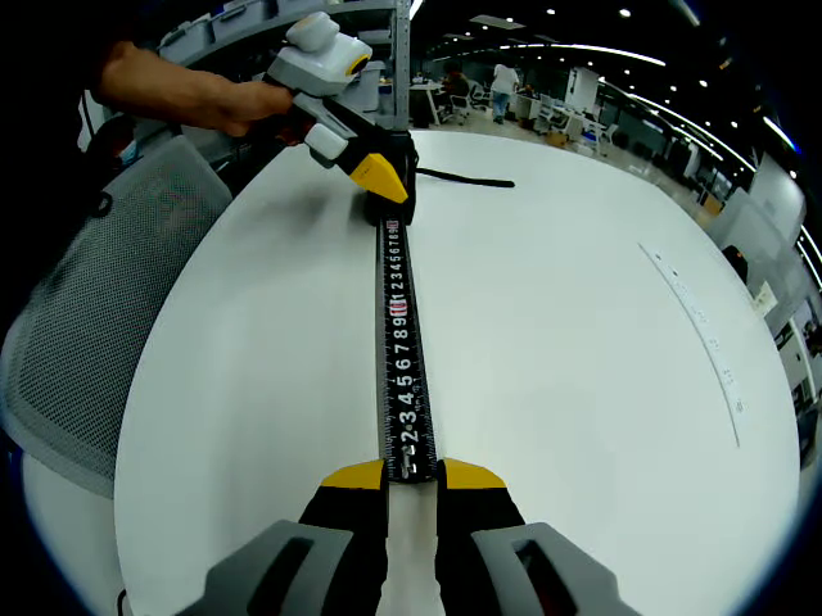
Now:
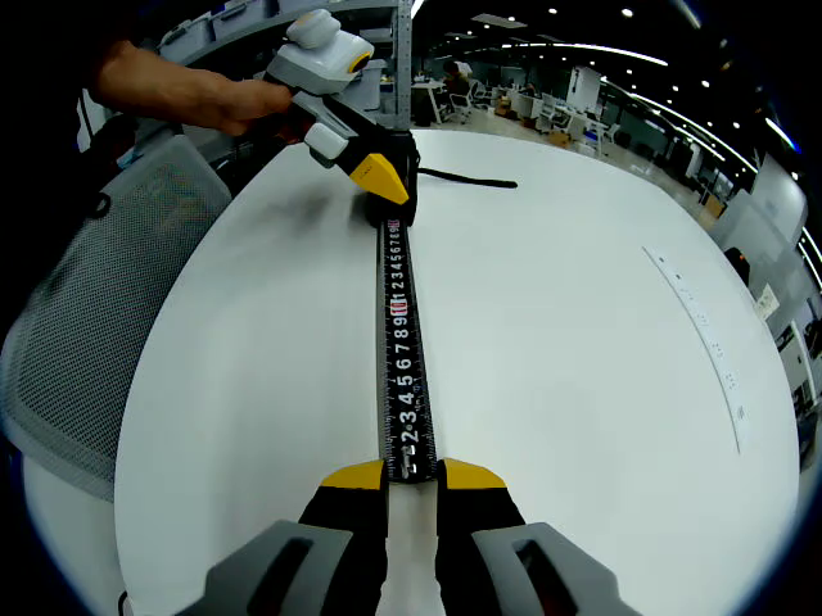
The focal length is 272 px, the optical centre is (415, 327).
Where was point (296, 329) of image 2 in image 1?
[297, 325]
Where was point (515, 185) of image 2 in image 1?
[513, 184]
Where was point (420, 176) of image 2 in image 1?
[419, 176]
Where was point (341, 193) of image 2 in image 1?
[340, 192]
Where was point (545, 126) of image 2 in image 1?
[543, 127]
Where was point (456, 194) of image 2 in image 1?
[455, 193]
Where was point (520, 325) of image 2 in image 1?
[519, 321]
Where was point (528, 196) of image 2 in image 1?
[525, 196]
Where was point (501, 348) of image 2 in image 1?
[500, 343]
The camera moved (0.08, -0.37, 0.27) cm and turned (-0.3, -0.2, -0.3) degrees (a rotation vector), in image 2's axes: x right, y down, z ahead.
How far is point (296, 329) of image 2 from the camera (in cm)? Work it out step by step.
Same point in image 1: (297, 325)
Lens distortion: too large to triangulate
Estimated depth: about 17.6 cm
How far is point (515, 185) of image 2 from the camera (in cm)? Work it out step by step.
Same point in image 1: (513, 184)
Lens distortion: too large to triangulate
Estimated depth: about 31.4 cm
